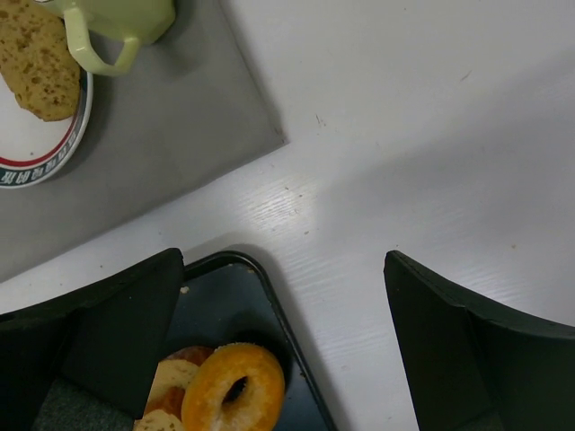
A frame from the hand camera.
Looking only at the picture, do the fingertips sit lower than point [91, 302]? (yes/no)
no
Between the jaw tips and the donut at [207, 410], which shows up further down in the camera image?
the donut at [207, 410]
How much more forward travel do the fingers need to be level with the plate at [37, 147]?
7.6 inches
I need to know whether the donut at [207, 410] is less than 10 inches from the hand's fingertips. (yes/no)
yes
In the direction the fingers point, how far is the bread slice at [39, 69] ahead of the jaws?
8.5 inches
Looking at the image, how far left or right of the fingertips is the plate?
left 10.0 inches
